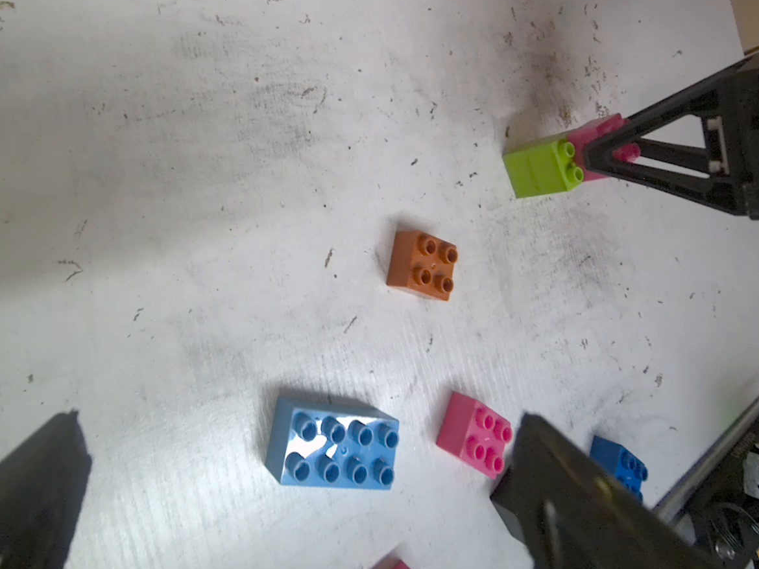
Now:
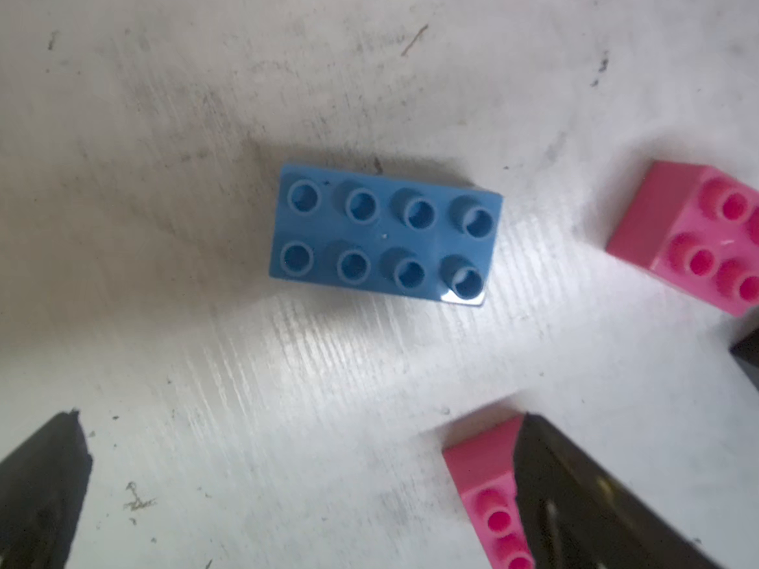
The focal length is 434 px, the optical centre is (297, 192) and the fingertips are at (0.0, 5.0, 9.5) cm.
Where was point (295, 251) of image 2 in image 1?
[302, 467]
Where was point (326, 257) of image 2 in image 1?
[318, 469]
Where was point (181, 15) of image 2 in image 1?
[226, 302]
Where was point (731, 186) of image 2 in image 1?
[486, 411]
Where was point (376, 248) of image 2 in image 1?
[343, 460]
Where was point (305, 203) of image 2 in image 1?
[308, 435]
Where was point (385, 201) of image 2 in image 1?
[348, 429]
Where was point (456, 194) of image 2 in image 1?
[379, 422]
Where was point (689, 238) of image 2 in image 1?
[473, 438]
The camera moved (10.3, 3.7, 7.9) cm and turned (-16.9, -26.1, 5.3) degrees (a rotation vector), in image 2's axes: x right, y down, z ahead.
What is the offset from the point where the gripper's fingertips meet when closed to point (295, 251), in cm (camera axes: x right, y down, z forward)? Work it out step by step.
In image 1: (302, 467)
Lens distortion: small
Corrected for the turn = (302, 467) rotated by (16.9, 26.1, -5.3) degrees = (522, 321)
Disparity in x = 522 − 295 = 227 px
Pixels from centre = 522 − 297 = 225 px
Depth = (focal length × move right − pixels from centre × move ahead) ÷ disparity = (434 × 10.3 − 225 × 7.9) ÷ 227 = (4470.2 − 1777.5) ÷ 227 = 2692.7 ÷ 227 = 11.9 cm
Right of the camera = (x − centre x) × depth ÷ focal length = (295 − 297) × 11.9 ÷ 434 = -0.1 cm
Down from the camera = (y − centre y) × depth ÷ focal length = (251 − 192) × 11.9 ÷ 434 = 1.6 cm
Offset = (right, down, depth) − fingertips = (-0.1, 1.6, 11.9) − (0.0, 5.0, 9.5) = (-0.1, -3.4, 2.4) cm
Would the fingertips close on that exact spot? no
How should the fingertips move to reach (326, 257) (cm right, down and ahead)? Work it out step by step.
In image 1: (318, 469)
Lens distortion: small
Corrected for the turn = (318, 469) rotated by (16.9, 26.1, -5.3) degrees = (540, 325)
Disparity in x = 540 − 326 = 214 px
Pixels from centre = 540 − 297 = 243 px
Depth = (focal length × move right − pixels from centre × move ahead) ÷ disparity = (434 × 10.3 − 243 × 7.9) ÷ 214 = (4470.2 − 1919.7) ÷ 214 = 2550.5 ÷ 214 = 11.9 cm
Right of the camera = (x − centre x) × depth ÷ focal length = (326 − 297) × 11.9 ÷ 434 = 0.8 cm
Down from the camera = (y − centre y) × depth ÷ focal length = (257 − 192) × 11.9 ÷ 434 = 1.8 cm
Offset = (right, down, depth) − fingertips = (0.8, 1.8, 11.9) − (0.0, 5.0, 9.5) = (0.8, -3.2, 2.4) cm
Would the fingertips close on that exact spot? no
